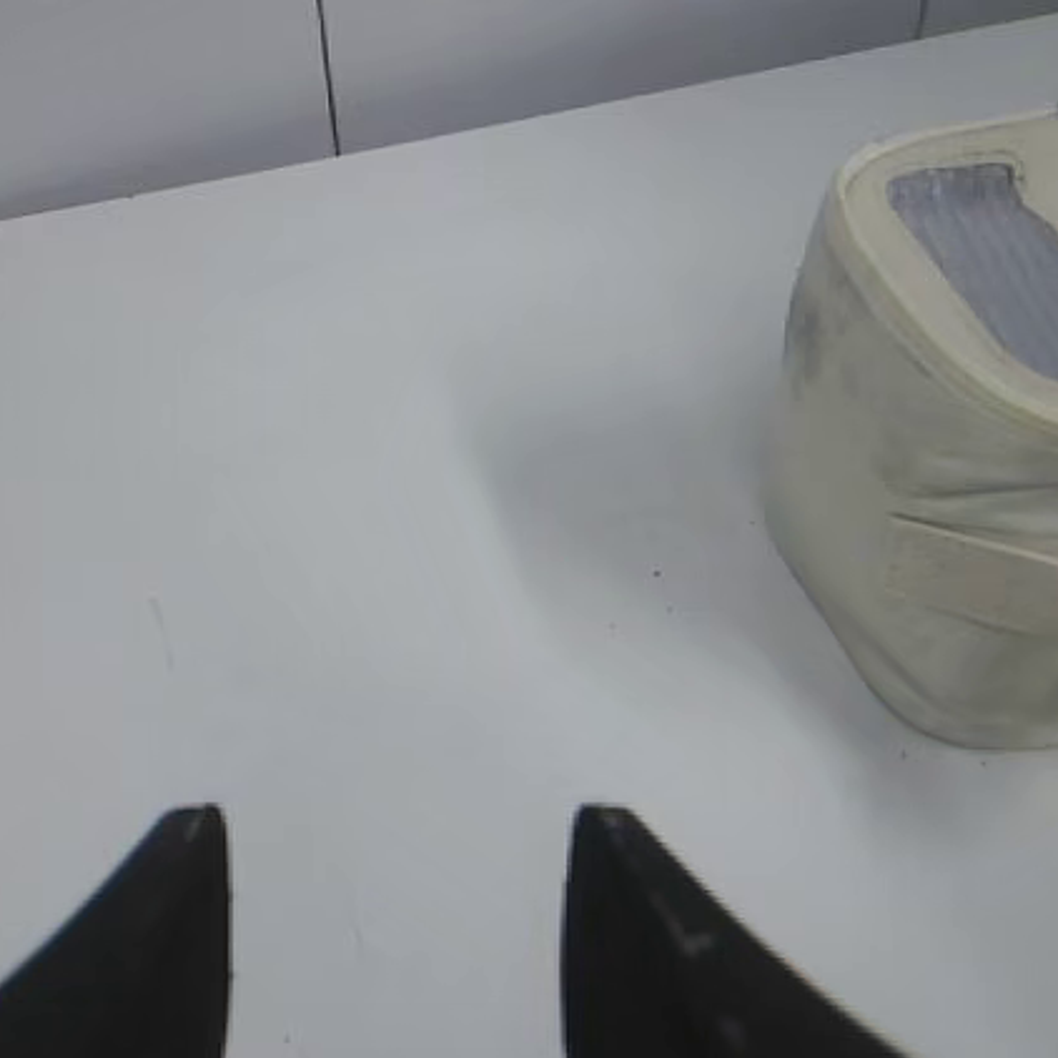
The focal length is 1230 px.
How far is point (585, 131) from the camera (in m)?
0.700
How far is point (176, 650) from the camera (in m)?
0.461
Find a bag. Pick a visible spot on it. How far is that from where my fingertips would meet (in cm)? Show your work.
Where the fingertips would meet: at (391, 924), depth ≈ 12.0 cm
Bag: at (968, 475), depth ≈ 35.1 cm
Forward = object depth - fingertip depth = 35.1 - 12.0 = 23.1 cm
Right of the fingertips ≈ 16.8 cm
Down from the fingertips ≈ -6.0 cm
Straight-line distance = sqrt(forward^2 + right^2 + down^2) = sqrt(23.1^2 + 16.8^2 + (-6.0)^2) = 29.2 cm
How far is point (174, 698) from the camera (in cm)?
44.5
